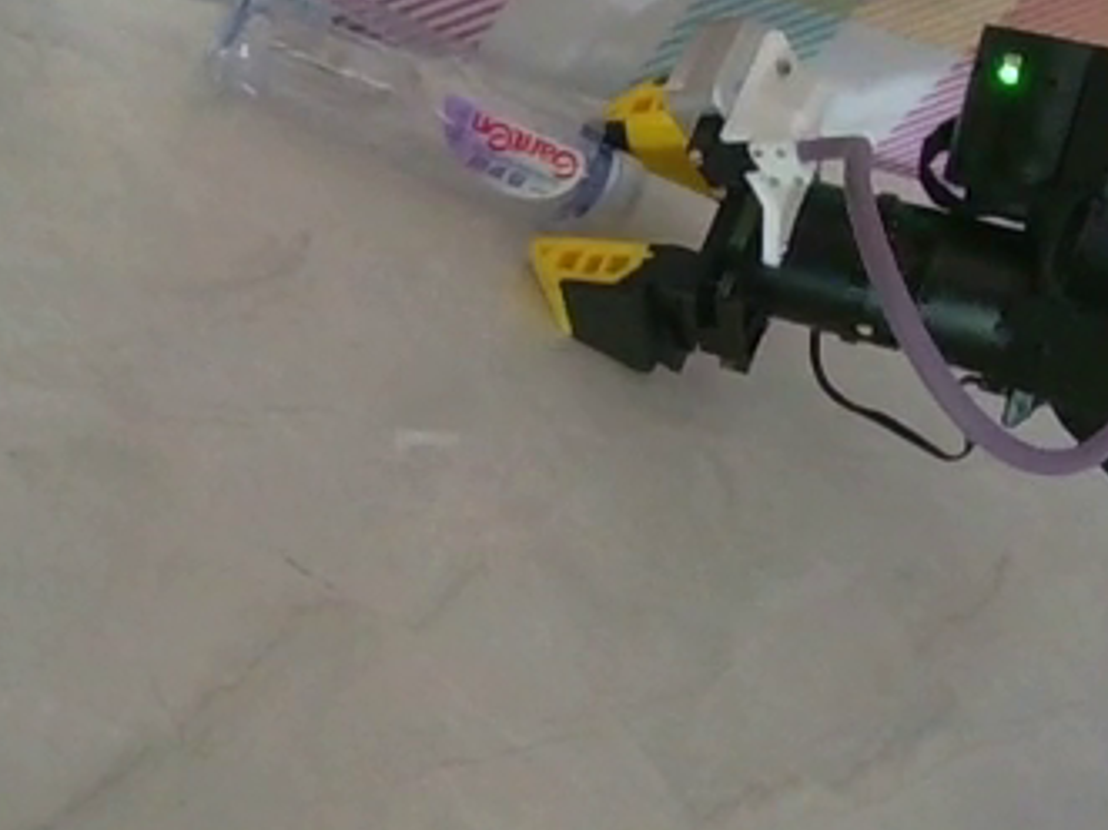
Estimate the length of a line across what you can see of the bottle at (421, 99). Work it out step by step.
Physical size ≈ 18.5 cm
Edges: (230, 21), (639, 189)
Apparent size = √((639 − 230)² + (189 − 21)²) = 442 px
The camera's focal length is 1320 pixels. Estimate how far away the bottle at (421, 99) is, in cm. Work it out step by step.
Depth = focal length × physical size ÷ apparent size = 1320 × 18.5 ÷ 442 = 55.2 cm
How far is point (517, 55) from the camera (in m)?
0.625
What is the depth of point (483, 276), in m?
0.532
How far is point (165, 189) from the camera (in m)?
0.473
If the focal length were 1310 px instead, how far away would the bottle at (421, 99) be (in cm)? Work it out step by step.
Depth = focal length × physical size ÷ apparent size = 1310 × 18.5 ÷ 442 = 54.8 cm
